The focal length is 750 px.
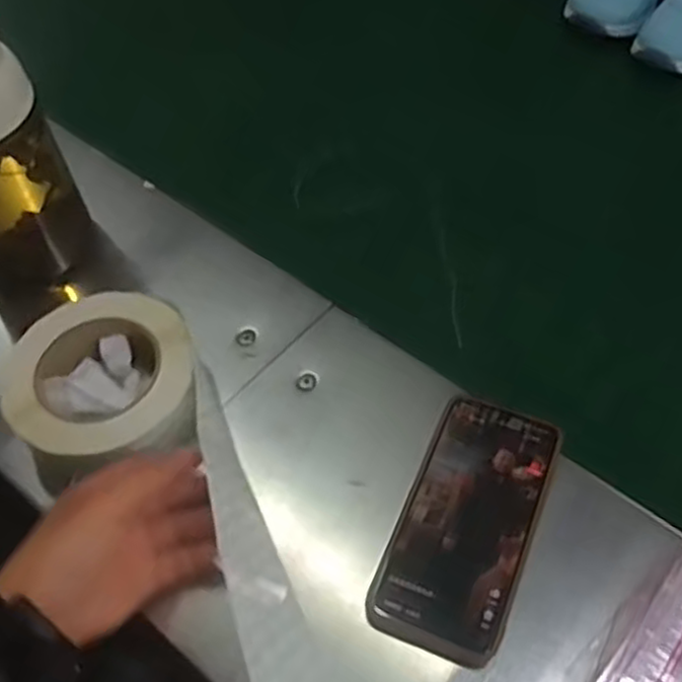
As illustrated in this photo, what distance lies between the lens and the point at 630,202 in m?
0.859

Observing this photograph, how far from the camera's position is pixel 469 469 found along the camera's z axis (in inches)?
18.08

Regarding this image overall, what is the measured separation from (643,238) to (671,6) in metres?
0.247

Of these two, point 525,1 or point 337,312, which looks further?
point 525,1

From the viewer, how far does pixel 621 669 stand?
0.385 metres

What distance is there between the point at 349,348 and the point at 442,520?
5.74 inches

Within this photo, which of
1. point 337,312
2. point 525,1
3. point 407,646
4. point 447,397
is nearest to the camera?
point 407,646

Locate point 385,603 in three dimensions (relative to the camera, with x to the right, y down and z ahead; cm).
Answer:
(2.5, 14.7, 41.4)

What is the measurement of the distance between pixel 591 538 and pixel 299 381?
0.705 feet

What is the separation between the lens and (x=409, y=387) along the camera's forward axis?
19.91 inches

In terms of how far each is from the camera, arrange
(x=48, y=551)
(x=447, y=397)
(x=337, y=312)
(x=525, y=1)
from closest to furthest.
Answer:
1. (x=48, y=551)
2. (x=447, y=397)
3. (x=337, y=312)
4. (x=525, y=1)

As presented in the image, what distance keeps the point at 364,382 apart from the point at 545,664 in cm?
21.0

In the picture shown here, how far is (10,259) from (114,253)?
77 millimetres

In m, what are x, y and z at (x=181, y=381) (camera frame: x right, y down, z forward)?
(-0.100, 0.026, 0.473)

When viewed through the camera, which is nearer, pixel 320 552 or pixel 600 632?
pixel 600 632

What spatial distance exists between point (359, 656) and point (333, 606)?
3.1 cm

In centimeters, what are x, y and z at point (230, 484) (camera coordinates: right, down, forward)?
(-6.4, 8.4, 43.7)

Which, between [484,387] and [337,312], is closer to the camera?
[337,312]

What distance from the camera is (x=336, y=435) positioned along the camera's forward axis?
49.5 cm

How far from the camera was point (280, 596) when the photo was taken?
395mm

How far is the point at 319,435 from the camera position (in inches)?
19.56

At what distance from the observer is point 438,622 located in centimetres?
40.7

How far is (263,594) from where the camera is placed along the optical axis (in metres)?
0.393
